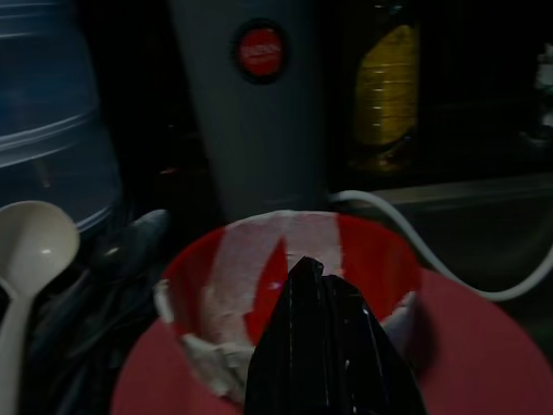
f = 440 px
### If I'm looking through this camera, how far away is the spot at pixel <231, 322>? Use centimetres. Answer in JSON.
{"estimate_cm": 25.8}

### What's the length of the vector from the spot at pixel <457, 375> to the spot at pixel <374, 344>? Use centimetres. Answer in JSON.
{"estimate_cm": 17.5}

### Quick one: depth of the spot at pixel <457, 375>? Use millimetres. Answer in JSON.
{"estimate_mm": 224}

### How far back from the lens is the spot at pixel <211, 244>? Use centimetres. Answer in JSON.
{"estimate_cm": 25.3}

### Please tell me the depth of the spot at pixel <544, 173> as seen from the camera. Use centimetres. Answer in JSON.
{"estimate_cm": 50.9}

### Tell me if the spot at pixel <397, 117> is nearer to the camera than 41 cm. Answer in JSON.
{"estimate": false}

